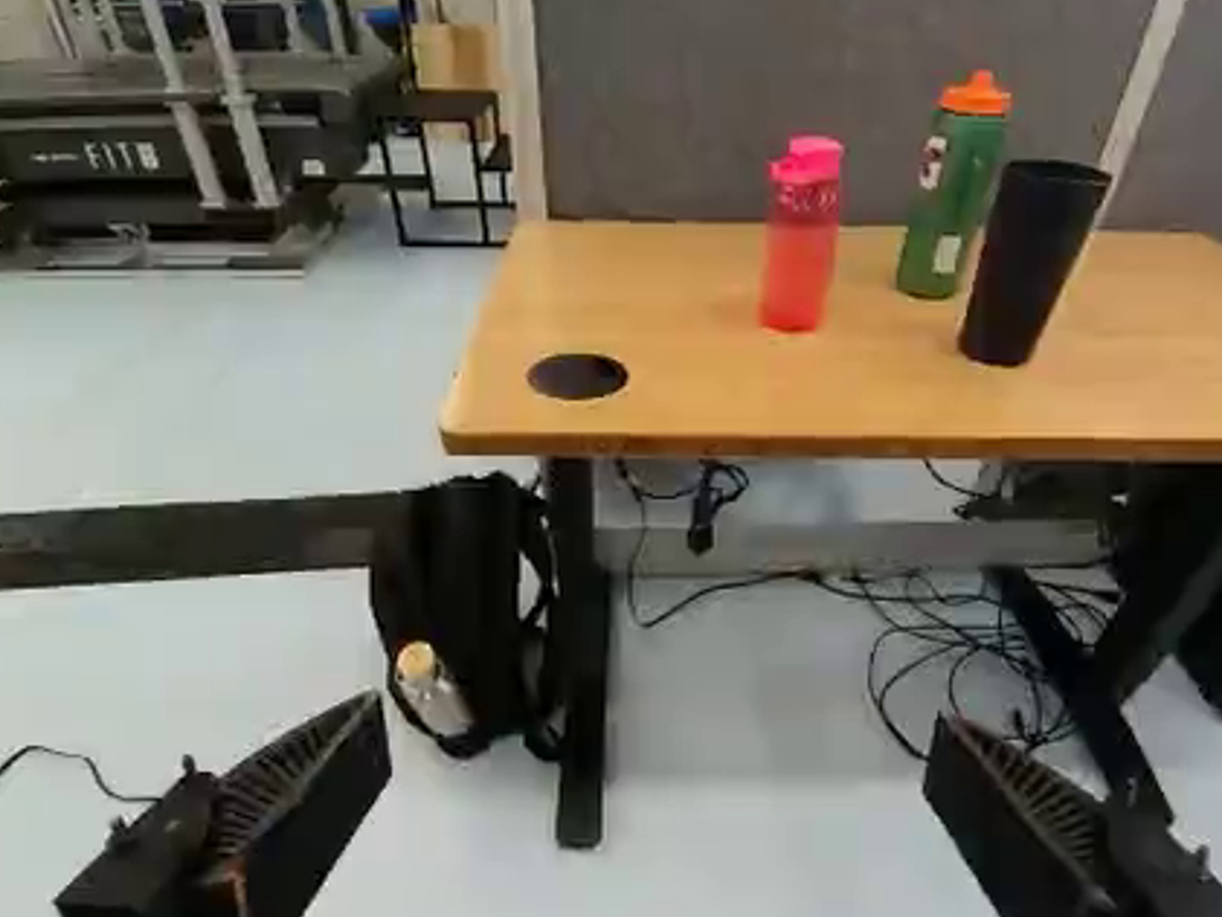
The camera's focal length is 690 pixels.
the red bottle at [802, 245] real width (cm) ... 7
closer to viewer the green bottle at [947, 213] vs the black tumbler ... black tumbler
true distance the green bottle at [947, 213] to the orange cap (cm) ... 11
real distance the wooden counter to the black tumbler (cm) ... 30
